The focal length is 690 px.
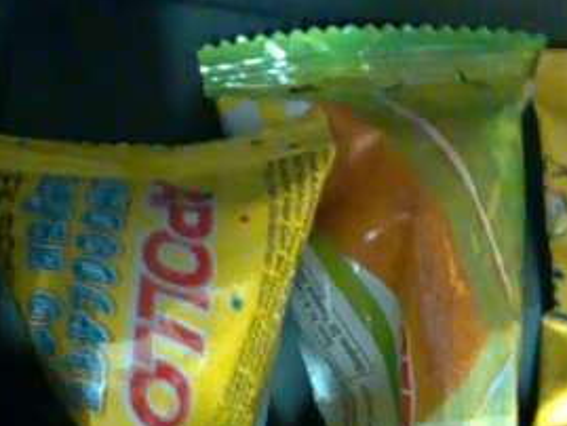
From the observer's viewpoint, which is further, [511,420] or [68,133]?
[68,133]

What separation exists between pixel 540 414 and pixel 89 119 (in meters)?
0.096

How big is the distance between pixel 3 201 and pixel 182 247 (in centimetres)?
2.4

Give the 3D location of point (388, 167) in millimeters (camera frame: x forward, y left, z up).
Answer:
(105, -15, 6)

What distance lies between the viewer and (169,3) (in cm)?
12.1

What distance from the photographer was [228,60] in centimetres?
11.9

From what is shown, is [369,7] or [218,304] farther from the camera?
[369,7]

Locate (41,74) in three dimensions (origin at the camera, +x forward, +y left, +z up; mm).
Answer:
(120, 44, 25)

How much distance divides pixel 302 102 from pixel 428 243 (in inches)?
1.21

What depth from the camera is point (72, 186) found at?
3.38 inches

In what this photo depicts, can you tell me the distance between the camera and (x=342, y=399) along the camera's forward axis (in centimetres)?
10.2

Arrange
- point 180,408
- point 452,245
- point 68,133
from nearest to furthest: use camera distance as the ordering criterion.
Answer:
1. point 180,408
2. point 452,245
3. point 68,133

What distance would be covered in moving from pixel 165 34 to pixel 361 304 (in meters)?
0.060

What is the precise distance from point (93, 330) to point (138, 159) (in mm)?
24

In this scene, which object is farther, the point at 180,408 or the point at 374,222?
the point at 374,222

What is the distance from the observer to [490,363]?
0.096 m

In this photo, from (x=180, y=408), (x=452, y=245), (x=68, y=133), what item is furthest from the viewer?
(x=68, y=133)

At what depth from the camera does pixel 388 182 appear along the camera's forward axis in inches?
4.09

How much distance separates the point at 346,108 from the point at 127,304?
0.160 ft

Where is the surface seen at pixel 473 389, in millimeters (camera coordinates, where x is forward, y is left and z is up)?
(94, -24, -23)

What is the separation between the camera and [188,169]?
0.296 ft

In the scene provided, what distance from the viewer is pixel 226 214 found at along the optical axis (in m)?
0.088

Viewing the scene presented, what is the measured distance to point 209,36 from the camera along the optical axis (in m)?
0.124
